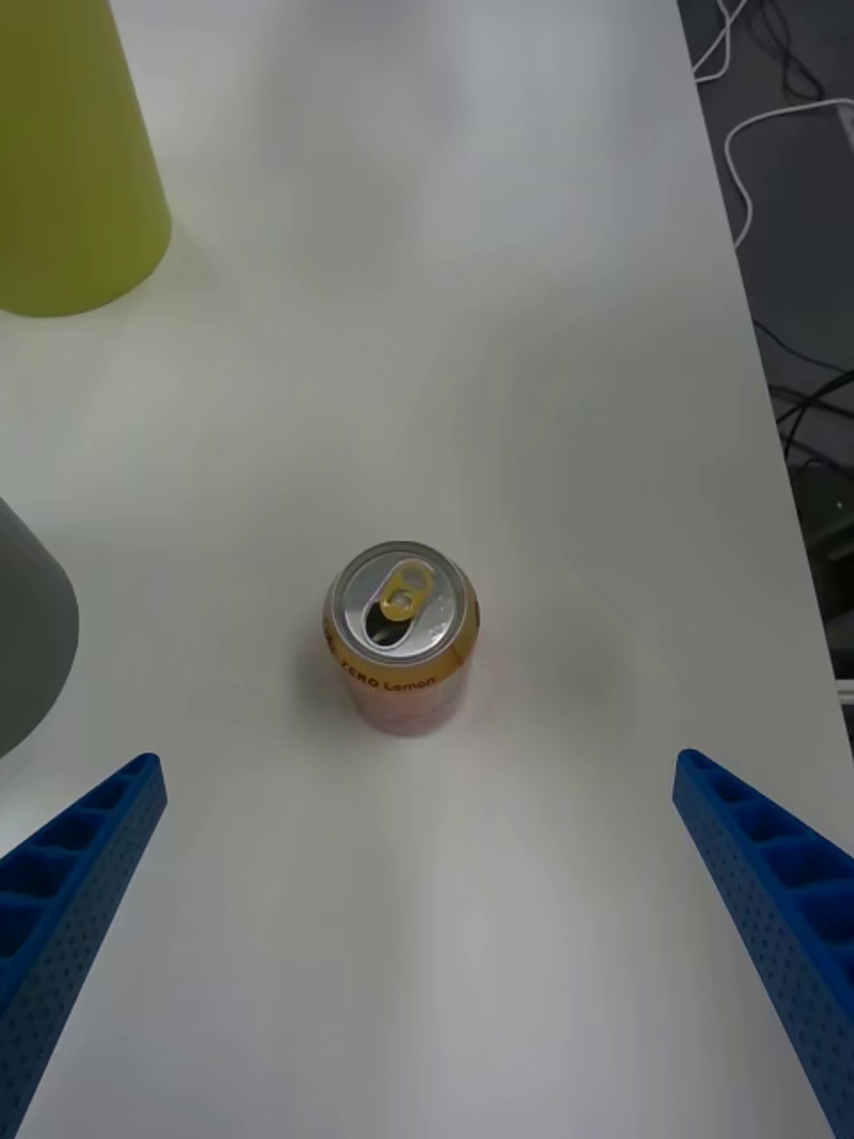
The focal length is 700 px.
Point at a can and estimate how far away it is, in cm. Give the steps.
Pixel: (404, 638)
Endpoints: (325, 618), (470, 654)
Apparent span = √((470 - 325)² + (654 - 618)²) = 149 px
Real span ≈ 6.1 cm
Distance from the camera = focal length × real span / apparent span = 700 × 6.1 / 149 = 28.7 cm
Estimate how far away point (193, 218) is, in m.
0.556
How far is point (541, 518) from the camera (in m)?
0.442
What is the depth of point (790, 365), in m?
1.573
